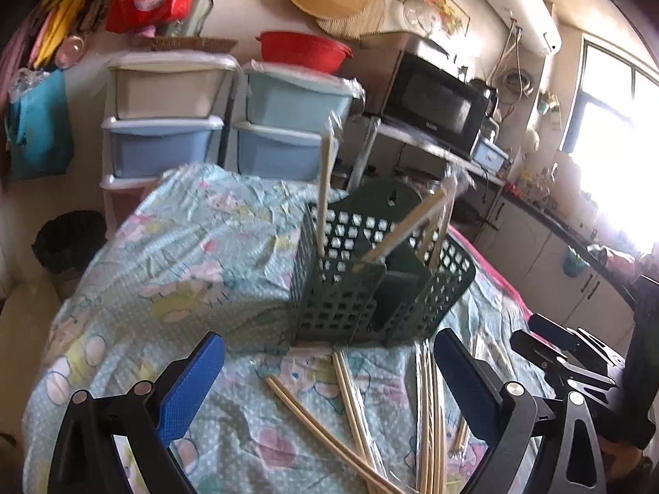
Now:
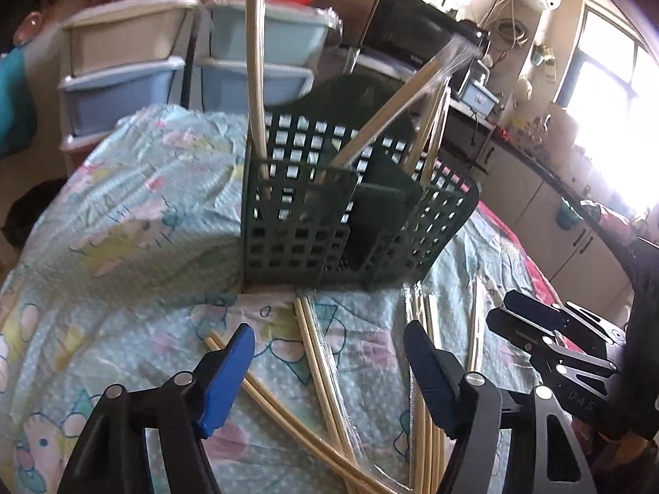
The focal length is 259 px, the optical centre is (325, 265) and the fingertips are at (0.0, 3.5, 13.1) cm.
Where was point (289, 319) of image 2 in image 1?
[328, 367]
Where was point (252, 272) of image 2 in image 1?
[302, 331]
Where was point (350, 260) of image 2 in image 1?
[374, 324]
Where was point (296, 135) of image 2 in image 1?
[337, 227]
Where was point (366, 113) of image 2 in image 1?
[391, 210]
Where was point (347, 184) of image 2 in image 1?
[378, 273]
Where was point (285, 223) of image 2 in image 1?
[331, 298]
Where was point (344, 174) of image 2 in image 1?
[376, 267]
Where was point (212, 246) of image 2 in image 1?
[266, 308]
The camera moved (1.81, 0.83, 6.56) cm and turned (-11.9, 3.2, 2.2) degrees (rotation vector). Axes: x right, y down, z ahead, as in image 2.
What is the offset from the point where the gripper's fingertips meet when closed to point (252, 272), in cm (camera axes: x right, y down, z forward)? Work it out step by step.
Same point in image 1: (302, 331)
Lens distortion: small
With the camera's turn undone = (302, 331) rotated by (11.9, -3.2, -2.2) degrees = (290, 277)
Shift in x = 290 - 252 = 38 px
Pixels from centre = 290 - 325 = -35 px
Depth = (focal length * move right - pixels from centre * move ahead) / shift = (259 * 1.81 - (-35) * 6.56) / 38 = (468.79 - (-229.6)) / 38 = 698.39 / 38 = 18.4 cm
Right of the camera = (x - centre x) * depth / focal length = (252 - 325) * 18.4 / 259 = -5.2 cm
Down from the camera = (y - centre y) * depth / focal length = (272 - 265) * 18.4 / 259 = 0.5 cm
From the fingertips = (right, down, depth) - fingertips = (-5.2, 0.5, 18.4) - (0.0, 3.5, 13.1) = (-5.2, -3.0, 5.3) cm
If I closed now, would that point be between the fingertips? no
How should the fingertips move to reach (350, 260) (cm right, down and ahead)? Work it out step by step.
Same point in image 1: (374, 324)
Lens distortion: small
With the camera's turn undone = (374, 324) rotated by (11.9, -3.2, -2.2) degrees = (359, 267)
Shift in x = 359 - 350 = 9 px, too small to triangulate
Estimated depth ~ 20.7 cm
Right of the camera = (x - centre x) * depth / focal length = (350 - 325) * 20.7 / 259 = 2.0 cm
Down from the camera = (y - centre y) * depth / focal length = (260 - 265) * 20.7 / 259 = -0.4 cm
From the fingertips = (right, down, depth) - fingertips = (2.0, -0.4, 20.7) - (0.0, 3.5, 13.1) = (2.0, -3.9, 7.6) cm
If I closed now, would that point be between the fingertips? no
